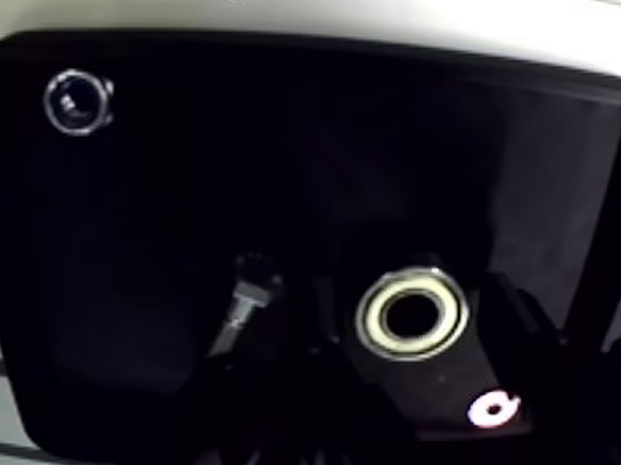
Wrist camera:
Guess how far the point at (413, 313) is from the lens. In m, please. 0.181
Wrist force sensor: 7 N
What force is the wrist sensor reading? 7 N
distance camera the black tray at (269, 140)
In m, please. 0.159
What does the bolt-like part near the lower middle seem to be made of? It looks like metal.
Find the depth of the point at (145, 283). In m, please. 0.176
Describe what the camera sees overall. A dark, tray-like surface with rounded corners fills most of the view, with a pale surface beyond its top edge. On it are a few small items, including a metallic ring-shaped part at the upper left, a bolt-like part near the lower middle, and a round part with a pale yellow ring to the right of that. Dark shapes, possibly parts of the gripper, reach in from the bottom, and a small bright whitish ring sits at the lower right.
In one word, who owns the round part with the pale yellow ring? Unknown
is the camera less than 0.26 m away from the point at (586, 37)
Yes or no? Yes
